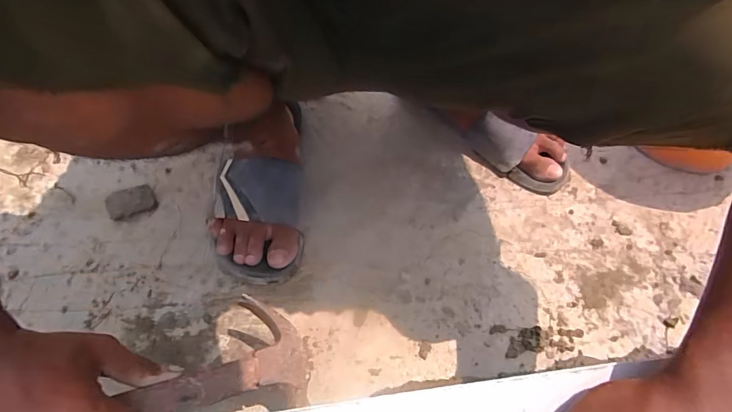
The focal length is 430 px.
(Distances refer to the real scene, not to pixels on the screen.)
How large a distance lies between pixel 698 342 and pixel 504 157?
415mm

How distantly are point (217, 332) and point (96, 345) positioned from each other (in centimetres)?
15.6

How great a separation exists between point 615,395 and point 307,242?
0.379 metres

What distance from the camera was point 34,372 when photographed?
28.9 cm

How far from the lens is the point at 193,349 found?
468 millimetres

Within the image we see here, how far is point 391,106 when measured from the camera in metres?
0.698

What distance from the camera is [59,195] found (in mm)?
570

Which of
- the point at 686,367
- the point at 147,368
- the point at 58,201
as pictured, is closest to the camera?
the point at 686,367

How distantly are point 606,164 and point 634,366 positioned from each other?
1.608 ft

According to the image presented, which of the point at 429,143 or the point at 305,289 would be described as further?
the point at 429,143

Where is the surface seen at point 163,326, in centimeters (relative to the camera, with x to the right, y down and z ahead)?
(-22.7, 13.5, 48.0)

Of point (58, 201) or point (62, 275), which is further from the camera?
point (58, 201)

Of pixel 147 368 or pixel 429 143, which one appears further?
pixel 429 143

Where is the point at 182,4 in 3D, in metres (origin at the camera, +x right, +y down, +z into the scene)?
(-0.082, -0.090, 0.191)

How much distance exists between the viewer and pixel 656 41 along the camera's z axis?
23.0 centimetres

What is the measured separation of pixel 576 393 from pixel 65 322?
0.512m

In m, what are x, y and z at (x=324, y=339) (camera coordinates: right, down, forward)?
(-0.047, 0.150, 0.484)

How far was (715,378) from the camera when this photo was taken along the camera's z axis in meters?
0.214

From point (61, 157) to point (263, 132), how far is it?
319 mm

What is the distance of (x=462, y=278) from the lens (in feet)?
1.776

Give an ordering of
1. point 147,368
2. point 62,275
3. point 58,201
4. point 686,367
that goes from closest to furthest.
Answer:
point 686,367
point 147,368
point 62,275
point 58,201

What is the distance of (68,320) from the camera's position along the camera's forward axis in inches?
18.90

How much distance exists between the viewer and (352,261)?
547 mm
